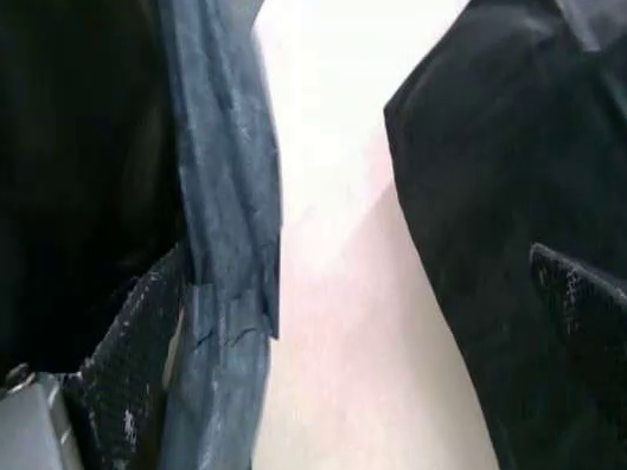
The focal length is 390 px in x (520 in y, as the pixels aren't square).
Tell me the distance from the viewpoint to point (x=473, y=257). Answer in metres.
0.218 m.
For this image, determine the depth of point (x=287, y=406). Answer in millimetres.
445 mm.
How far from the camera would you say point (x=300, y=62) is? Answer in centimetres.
53.3 cm.
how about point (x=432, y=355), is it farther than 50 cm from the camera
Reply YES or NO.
NO.
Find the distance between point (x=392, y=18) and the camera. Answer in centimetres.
39.2 cm.
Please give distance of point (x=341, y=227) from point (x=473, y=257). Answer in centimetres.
20.6 cm.
